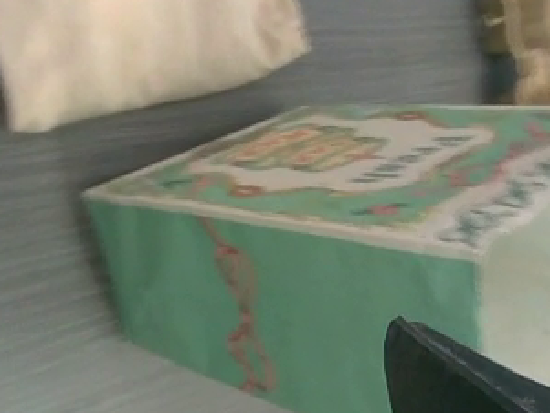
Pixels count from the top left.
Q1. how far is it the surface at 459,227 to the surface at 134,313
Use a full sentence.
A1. Taking depth into account, the surface at 459,227 and the surface at 134,313 are 23.6 centimeters apart.

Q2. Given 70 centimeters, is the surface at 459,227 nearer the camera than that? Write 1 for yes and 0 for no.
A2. 1

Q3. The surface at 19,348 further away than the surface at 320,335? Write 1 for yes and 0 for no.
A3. 1

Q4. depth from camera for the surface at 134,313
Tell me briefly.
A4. The surface at 134,313 is at a depth of 44.5 centimeters.

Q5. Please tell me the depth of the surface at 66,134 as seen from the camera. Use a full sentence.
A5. The surface at 66,134 appears at a camera distance of 45.4 centimeters.

